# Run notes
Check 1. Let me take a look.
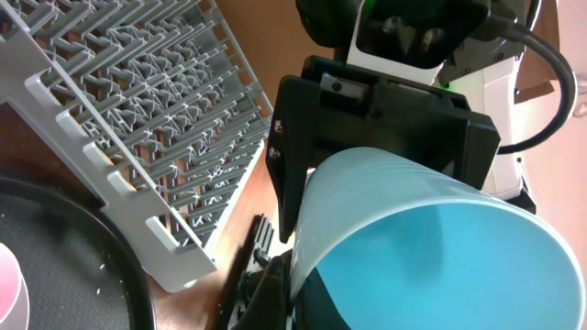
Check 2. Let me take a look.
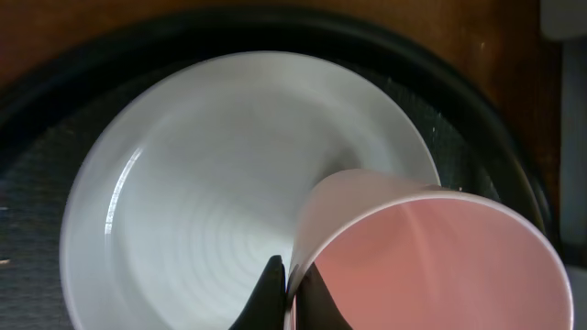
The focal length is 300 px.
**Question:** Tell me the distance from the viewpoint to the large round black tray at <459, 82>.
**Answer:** 168 millimetres

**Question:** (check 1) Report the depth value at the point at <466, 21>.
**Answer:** 123 millimetres

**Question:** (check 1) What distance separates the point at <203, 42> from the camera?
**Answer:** 673 millimetres

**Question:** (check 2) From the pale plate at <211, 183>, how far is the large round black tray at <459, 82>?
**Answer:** 149 millimetres

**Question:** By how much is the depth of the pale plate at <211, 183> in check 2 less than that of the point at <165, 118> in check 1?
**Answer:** 352 millimetres

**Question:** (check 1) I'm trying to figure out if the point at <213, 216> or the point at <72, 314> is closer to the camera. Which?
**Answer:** the point at <72, 314>

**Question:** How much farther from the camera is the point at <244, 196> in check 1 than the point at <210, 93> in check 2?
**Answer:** 566 millimetres

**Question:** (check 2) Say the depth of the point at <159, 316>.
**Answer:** 153 millimetres

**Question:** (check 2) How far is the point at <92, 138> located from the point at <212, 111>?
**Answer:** 59 millimetres

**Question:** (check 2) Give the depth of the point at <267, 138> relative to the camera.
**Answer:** 161 millimetres

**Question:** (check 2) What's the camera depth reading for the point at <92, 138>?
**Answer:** 144 millimetres

